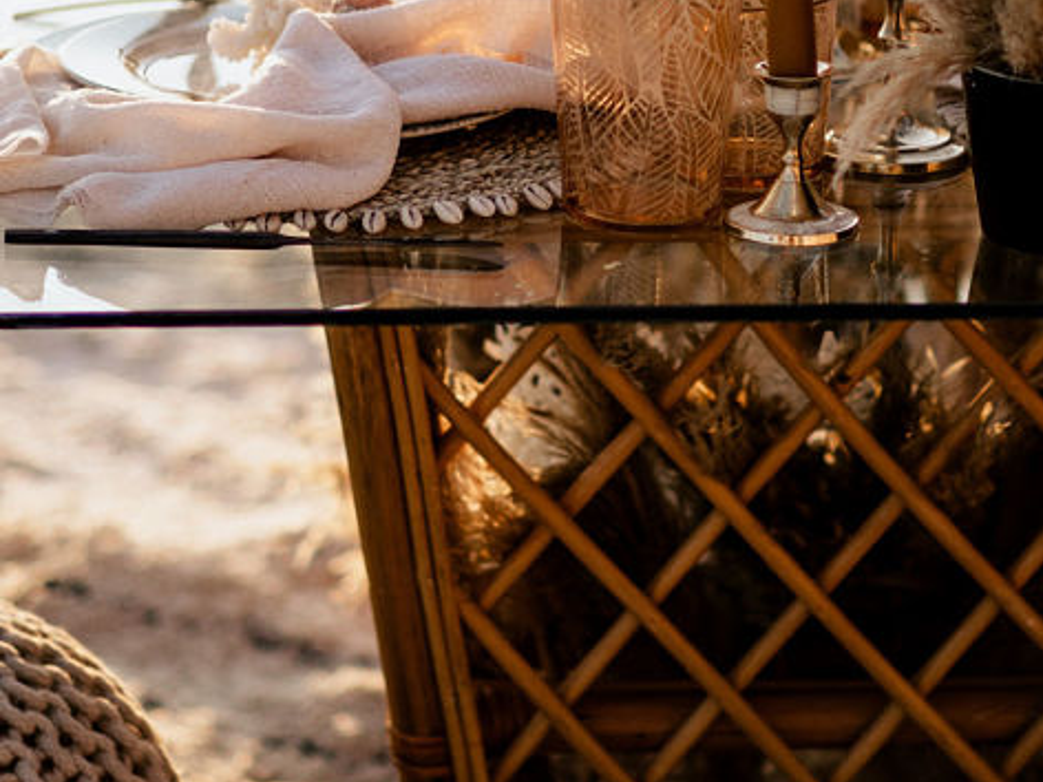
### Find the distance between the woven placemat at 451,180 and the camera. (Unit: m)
1.46 m.

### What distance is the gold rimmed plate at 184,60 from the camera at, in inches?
61 in.

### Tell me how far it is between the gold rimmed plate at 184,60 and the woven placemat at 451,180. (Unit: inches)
6 in.

